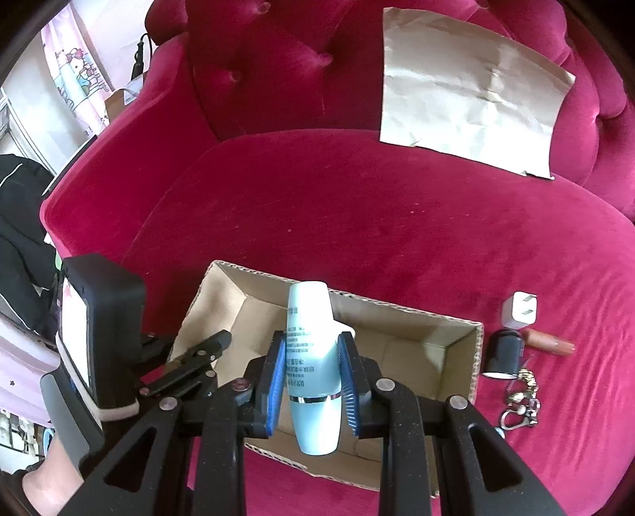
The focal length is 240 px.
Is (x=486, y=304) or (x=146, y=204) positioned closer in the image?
(x=486, y=304)

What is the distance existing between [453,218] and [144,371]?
0.337m

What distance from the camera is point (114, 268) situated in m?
0.081

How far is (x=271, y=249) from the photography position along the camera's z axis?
266 millimetres

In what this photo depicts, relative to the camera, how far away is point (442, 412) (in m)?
0.064

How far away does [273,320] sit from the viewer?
0.733 feet

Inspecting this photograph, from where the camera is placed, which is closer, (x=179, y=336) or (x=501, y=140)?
(x=179, y=336)

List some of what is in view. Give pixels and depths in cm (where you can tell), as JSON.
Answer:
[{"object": "black cylinder", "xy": [504, 353], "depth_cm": 14.5}, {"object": "light blue bottle", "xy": [312, 417], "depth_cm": 9.7}, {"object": "creased paper sheet", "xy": [468, 91], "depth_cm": 22.8}, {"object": "brown tube", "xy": [550, 343]}, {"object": "box", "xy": [397, 314], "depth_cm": 15.0}, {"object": "small white plug", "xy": [520, 310], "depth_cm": 15.4}]

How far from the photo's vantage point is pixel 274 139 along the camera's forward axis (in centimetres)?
38.6

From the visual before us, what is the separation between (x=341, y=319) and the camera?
199 millimetres

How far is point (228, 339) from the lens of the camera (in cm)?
21.5

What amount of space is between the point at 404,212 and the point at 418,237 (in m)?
0.035

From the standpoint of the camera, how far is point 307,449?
101 mm

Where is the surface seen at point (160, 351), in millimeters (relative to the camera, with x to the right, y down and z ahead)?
(-125, 64, 163)

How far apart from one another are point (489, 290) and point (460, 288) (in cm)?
3.4

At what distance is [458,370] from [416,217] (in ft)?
0.556

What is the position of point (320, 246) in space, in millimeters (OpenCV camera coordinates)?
(8, -29, 254)

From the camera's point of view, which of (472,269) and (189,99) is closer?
(472,269)
